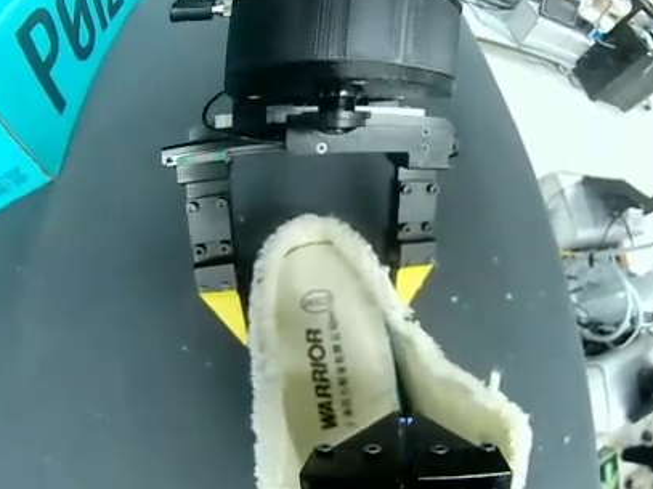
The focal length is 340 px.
The distance from the camera to point (212,351) is 18.4cm.
Of point (366,400) and point (207,454), the more remote from the camera is point (207,454).
In this photo, of point (321,472) and point (621,124), the more distant one is point (621,124).
The scene depth at point (401,138) is 13.9cm.
